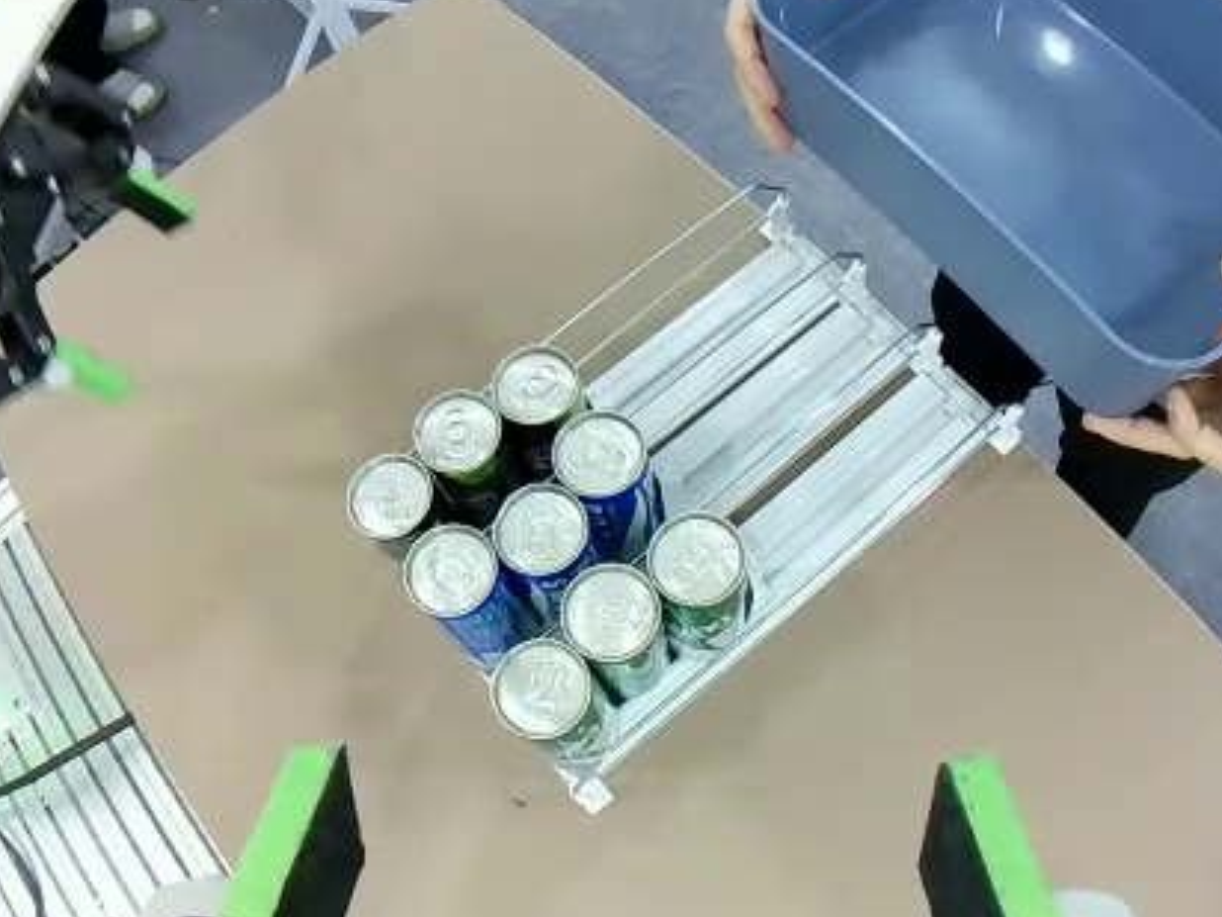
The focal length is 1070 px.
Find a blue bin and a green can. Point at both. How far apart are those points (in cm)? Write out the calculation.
Blue bin: at (1078, 126), depth ≈ 53.7 cm
Green can: at (701, 571), depth ≈ 54.8 cm
Difference in the image plane ≈ 32.4 cm
Depth difference = 54.8 − 53.7 = 1.1 cm
Total distance = √(difference in the image plane² + depth difference²) = √(32.4² + 1.1²) = 32.4 cm
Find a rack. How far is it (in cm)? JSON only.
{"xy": [799, 416], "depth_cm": 72.0}
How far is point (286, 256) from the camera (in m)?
0.828
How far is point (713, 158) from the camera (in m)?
1.895
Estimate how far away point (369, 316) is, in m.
0.797
